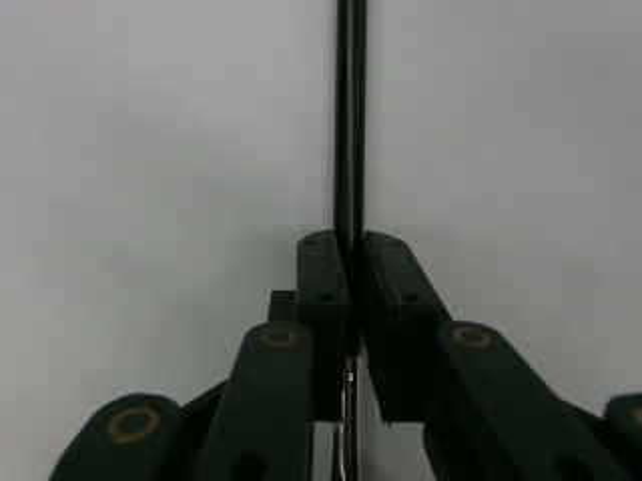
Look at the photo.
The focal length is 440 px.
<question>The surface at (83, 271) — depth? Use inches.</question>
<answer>4.4 inches.</answer>
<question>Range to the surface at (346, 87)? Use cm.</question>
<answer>10.2 centimetres.</answer>
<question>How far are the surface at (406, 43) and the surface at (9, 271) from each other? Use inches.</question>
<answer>4.7 inches.</answer>
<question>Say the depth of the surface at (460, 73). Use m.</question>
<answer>0.109 metres.</answer>
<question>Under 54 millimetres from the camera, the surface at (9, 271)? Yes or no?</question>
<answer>No.</answer>
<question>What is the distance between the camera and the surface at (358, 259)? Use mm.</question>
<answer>93 millimetres.</answer>
